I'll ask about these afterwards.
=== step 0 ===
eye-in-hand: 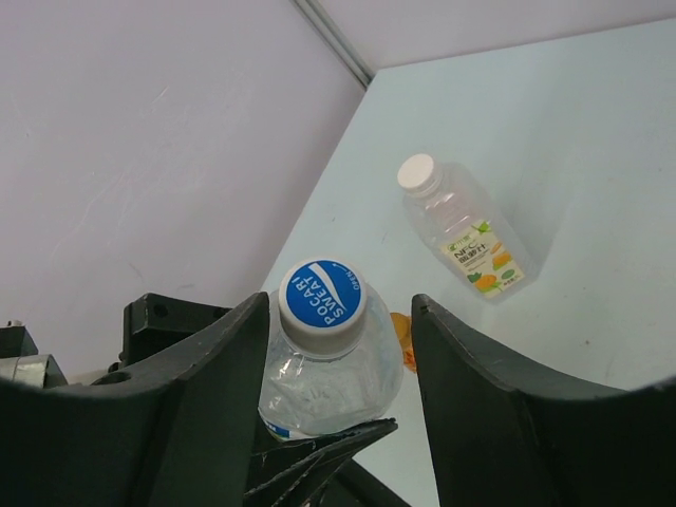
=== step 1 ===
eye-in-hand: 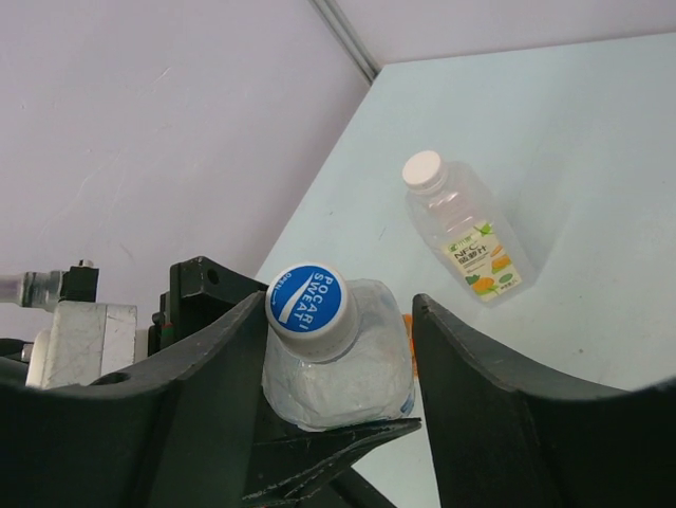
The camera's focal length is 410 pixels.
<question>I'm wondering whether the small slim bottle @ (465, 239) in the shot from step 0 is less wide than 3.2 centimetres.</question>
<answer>Nope</answer>
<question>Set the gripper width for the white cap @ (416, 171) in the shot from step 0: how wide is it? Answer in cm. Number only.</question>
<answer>3.6</answer>
